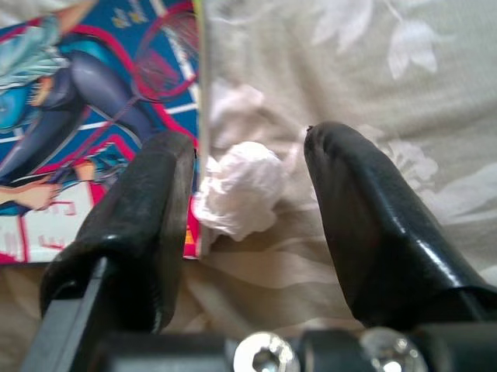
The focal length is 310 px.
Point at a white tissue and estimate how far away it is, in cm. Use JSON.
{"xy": [241, 189], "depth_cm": 11.9}
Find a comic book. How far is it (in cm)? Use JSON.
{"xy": [99, 74], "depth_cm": 15.8}
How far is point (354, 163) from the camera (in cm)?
6.8
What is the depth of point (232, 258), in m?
0.140
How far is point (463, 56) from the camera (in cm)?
13.1
